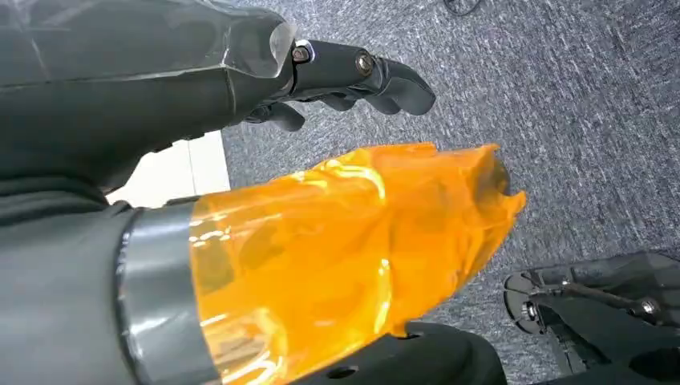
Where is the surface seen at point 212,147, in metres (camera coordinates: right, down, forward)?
(-0.406, -0.143, 1.039)

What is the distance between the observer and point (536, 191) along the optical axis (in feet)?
1.57

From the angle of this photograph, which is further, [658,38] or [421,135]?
[421,135]

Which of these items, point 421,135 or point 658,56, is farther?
point 421,135

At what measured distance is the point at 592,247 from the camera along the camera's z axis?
43.7cm

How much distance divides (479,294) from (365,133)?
14.05 inches

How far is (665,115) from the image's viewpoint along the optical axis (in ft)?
1.28

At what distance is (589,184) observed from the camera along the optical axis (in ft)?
1.44

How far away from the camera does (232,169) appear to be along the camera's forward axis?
3.329 ft

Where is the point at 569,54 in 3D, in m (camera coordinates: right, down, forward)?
(0.297, -0.185, 0.451)

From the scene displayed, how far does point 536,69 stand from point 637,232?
0.808 ft

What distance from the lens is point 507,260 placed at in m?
0.51

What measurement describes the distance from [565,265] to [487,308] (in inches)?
5.30

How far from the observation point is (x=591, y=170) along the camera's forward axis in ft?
1.43

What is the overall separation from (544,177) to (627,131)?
10.4 cm

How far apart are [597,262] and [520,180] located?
5.56 inches

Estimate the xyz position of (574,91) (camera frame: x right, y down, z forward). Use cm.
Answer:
(30.1, -13.5, 44.7)

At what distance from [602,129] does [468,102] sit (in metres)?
0.18

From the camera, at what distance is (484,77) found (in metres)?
0.53

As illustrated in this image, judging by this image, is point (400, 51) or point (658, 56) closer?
point (658, 56)

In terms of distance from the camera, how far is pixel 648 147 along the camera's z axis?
40.0 cm
